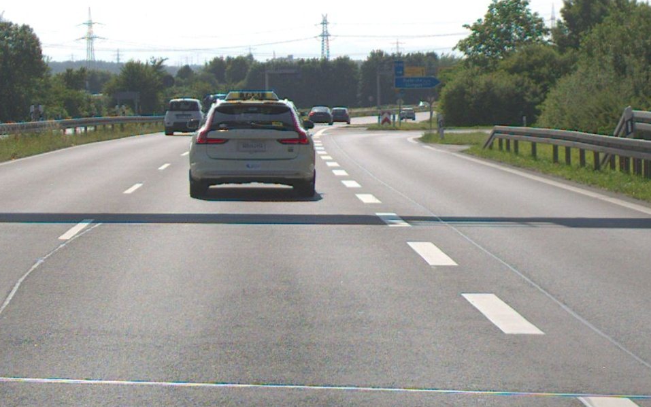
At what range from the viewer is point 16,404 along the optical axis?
11.4 m

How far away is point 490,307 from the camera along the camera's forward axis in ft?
55.3

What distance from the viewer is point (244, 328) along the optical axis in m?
15.3

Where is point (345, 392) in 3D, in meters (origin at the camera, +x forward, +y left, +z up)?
(12.08, -0.10, -0.97)

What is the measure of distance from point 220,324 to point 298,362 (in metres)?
2.17

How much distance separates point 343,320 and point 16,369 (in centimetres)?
338

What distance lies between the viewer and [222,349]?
14.1 metres

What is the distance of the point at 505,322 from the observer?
15685 mm

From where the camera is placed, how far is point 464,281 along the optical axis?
62.6ft

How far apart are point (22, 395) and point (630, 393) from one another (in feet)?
10.3

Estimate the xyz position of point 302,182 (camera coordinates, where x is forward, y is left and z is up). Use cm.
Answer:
(3336, 34, 31)

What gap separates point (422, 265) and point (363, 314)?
4681 millimetres

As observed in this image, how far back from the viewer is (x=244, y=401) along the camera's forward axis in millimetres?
11665

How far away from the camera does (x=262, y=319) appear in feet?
52.0

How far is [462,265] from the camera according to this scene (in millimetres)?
20679

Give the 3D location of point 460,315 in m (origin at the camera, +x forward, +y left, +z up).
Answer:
(16.21, -0.94, -0.77)
